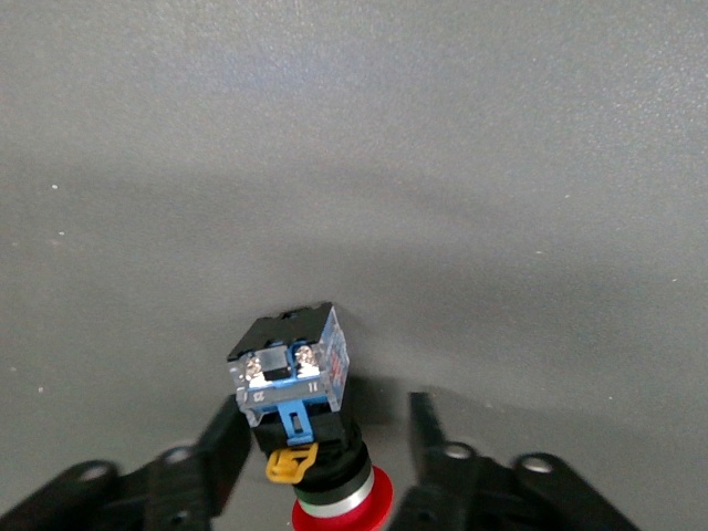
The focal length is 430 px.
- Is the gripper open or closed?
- The gripper is open.
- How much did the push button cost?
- I can't tell the push button's price from a photo.
- Check if the surface at <521, 230> is closer to camera than the red button at <292, 371>. (Y/N)
- N
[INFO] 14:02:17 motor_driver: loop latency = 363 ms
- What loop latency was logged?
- The logged loop latency was 363 ms.
- Measure how far the surface at <521, 230> and the red button at <292, 371> are from each other.
- About 3.5 inches
- How far off is the surface at <459, 399> from whoever took this picture?
- About 6.5 inches
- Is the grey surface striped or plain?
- Plain
